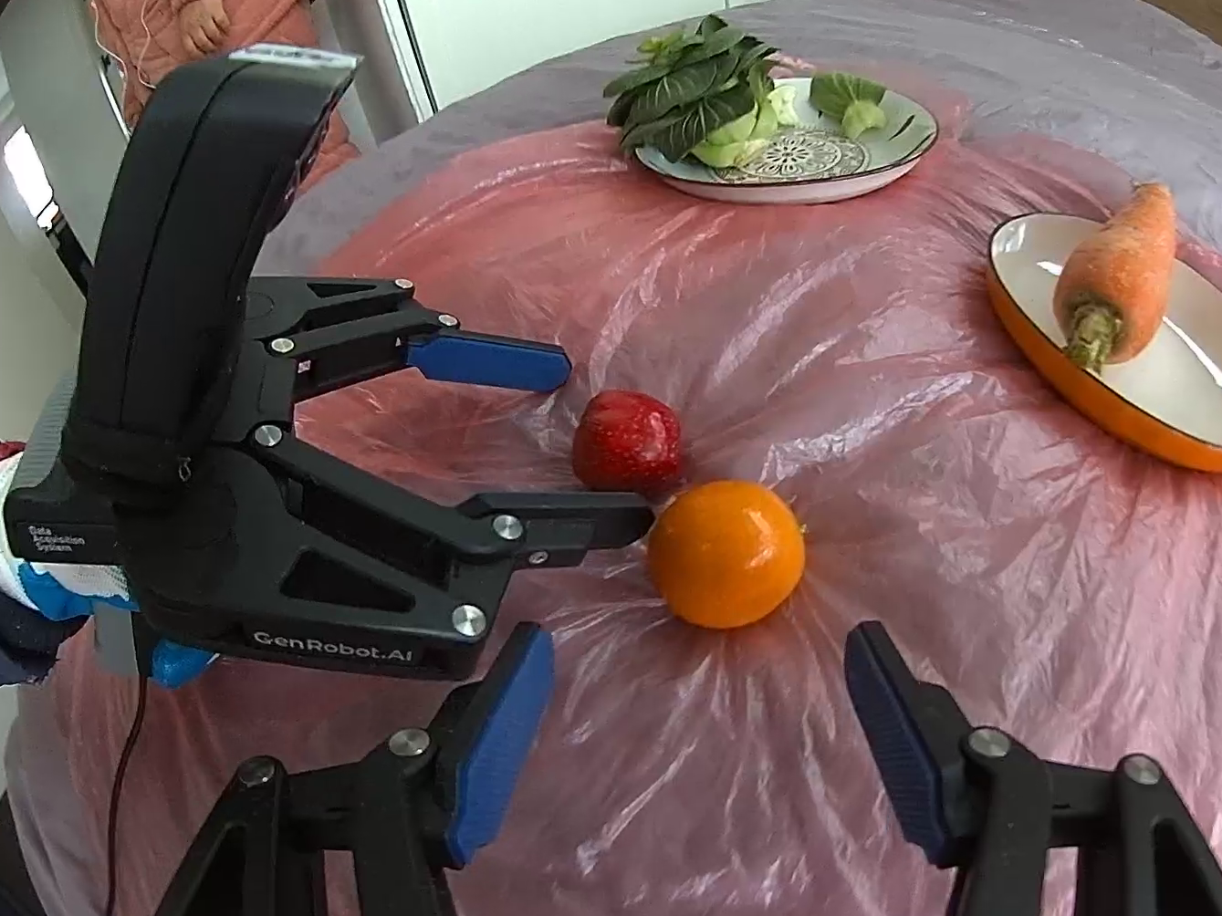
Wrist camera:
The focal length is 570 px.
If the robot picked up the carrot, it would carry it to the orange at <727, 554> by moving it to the left in the frame.
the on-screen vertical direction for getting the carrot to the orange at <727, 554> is down
